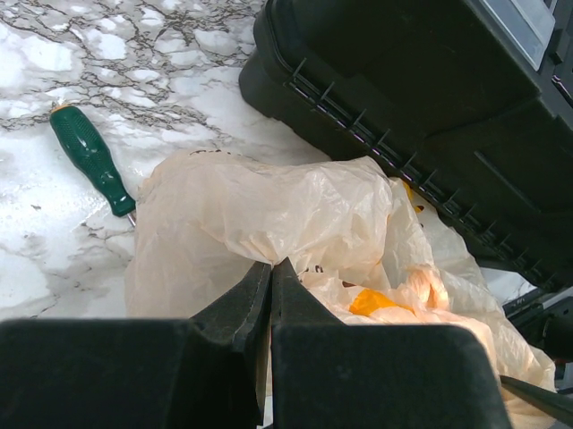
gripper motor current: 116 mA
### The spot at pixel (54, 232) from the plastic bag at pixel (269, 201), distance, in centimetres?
Best guess: 19.8 centimeters.

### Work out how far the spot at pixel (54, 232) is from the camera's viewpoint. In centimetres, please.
Around 25.9 centimeters.

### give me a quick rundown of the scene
A crumpled, translucent pale plastic bag sits in front of the gripper on a white and grey marble-patterned surface. A green-handled screwdriver lies to the left of it, and a large black plastic case fills the upper right.

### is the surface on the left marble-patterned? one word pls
Yes

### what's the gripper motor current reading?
The gripper motor current is 116 mA.

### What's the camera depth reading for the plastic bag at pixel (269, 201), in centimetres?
It's 15.4 centimeters away.

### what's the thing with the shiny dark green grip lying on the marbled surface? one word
Screwdriver

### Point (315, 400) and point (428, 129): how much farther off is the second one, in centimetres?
It's 21.9 centimeters farther away.

